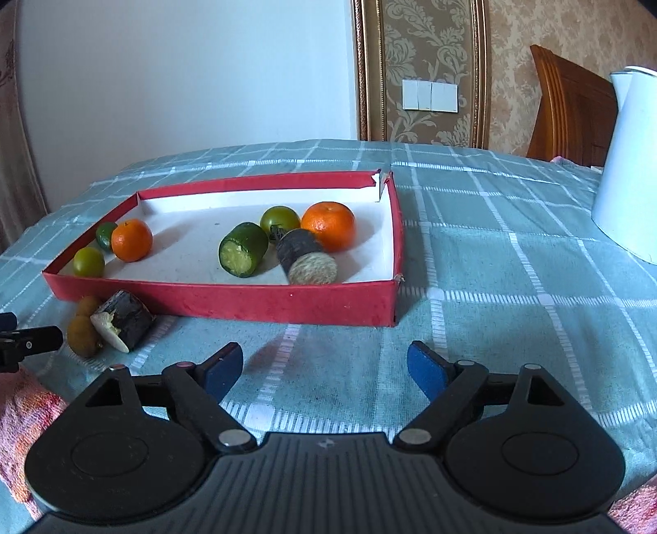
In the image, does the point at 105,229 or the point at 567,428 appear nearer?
the point at 567,428

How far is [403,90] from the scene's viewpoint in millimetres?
726

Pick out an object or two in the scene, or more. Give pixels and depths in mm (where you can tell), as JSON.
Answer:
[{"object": "white kettle", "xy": [628, 173]}, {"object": "small green fruit", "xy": [89, 261], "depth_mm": 223}, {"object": "wooden headboard", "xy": [571, 111]}, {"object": "dark green fruit", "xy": [105, 234], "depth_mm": 267}, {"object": "cut cucumber chunk", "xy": [242, 255], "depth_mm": 219}, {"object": "green tomato-like fruit", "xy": [280, 220], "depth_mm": 248}]

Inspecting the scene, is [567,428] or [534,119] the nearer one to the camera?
[567,428]

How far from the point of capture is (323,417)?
0.136 m

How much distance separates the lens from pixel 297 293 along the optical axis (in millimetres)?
168

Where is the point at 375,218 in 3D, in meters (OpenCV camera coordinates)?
(0.049, -0.054, 0.294)

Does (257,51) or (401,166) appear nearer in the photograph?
(401,166)

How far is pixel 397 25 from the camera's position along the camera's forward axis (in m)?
0.614

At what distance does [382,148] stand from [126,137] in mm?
839

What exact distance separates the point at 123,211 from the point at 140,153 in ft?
2.316

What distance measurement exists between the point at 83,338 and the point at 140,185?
44.6 cm

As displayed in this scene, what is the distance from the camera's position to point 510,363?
150 millimetres

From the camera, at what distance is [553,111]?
680mm

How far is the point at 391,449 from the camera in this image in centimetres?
5.2

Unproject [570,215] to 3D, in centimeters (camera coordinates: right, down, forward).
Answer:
(32.4, -7.7, 30.5)

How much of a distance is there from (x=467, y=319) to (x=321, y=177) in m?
0.216

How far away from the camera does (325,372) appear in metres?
0.159
